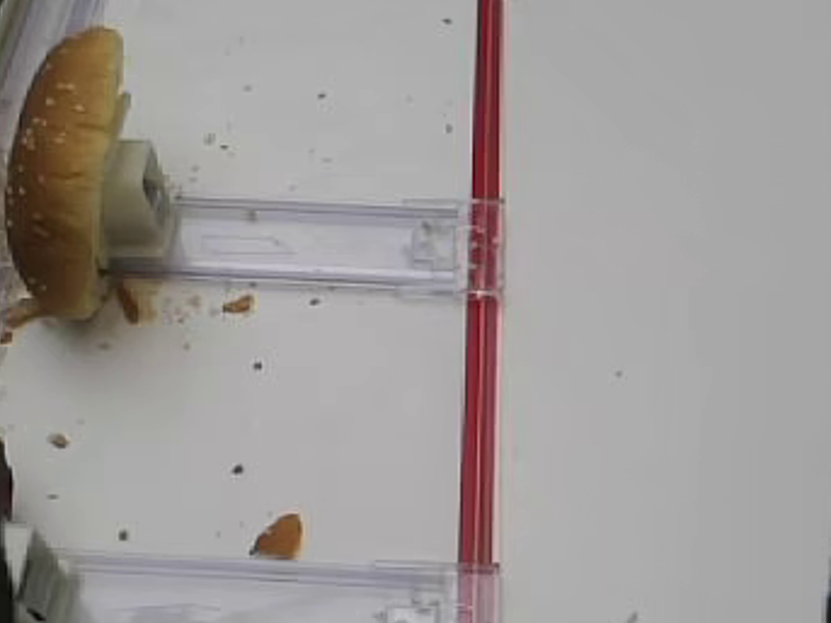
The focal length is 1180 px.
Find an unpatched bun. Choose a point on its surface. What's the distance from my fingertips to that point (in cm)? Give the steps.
Where the fingertips would meet: pixel (419, 540), depth ~ 11.9 cm
Unpatched bun: pixel (64, 175), depth ~ 33.7 cm
Ahead = object depth - fingertip depth = 33.7 - 11.9 = 21.8 cm
Right of the fingertips ~ -10.1 cm
Down from the fingertips ~ -4.4 cm
Total distance = sqrt(ahead**2 + right**2 + down**2) = sqrt(21.8**2 + (-10.1)**2 + (-4.4)**2) = 24.4 cm
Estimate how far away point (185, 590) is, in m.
0.339
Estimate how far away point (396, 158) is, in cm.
43.6
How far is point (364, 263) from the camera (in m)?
0.407
